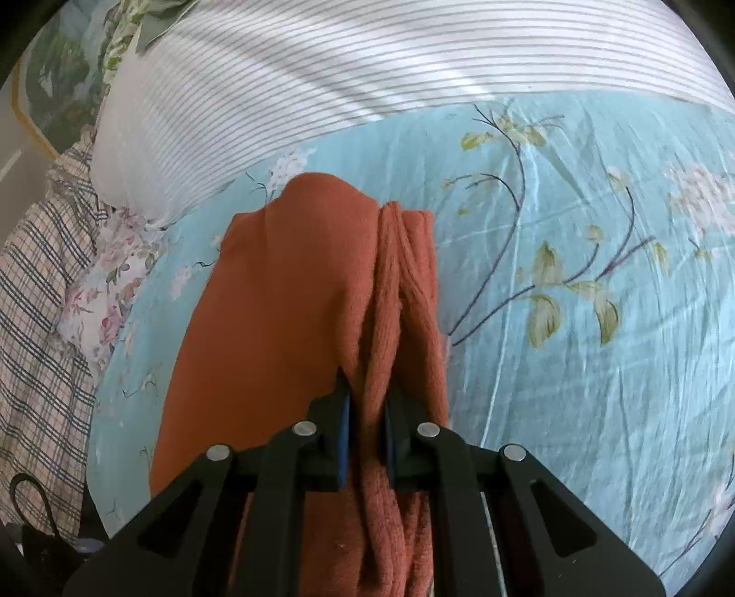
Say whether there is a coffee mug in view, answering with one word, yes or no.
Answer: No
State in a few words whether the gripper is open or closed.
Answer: Partly closed, gripping cloth
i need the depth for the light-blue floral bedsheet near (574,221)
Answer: About 11.0 centimeters from the camera.
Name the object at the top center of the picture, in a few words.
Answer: White striped pillow
